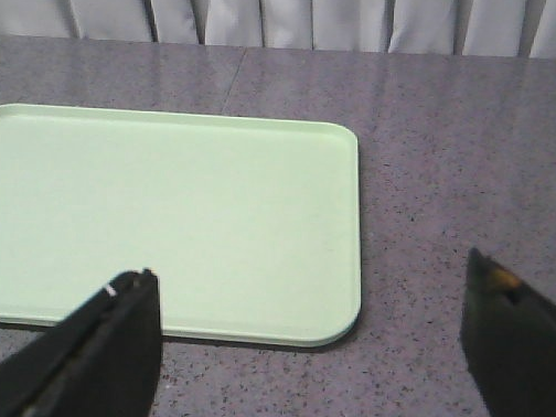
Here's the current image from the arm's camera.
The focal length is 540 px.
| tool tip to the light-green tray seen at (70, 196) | 378 millimetres |
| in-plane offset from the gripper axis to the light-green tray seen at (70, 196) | left: 190 millimetres and down: 115 millimetres |
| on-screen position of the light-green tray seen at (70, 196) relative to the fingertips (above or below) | above |
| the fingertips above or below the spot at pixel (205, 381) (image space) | above |
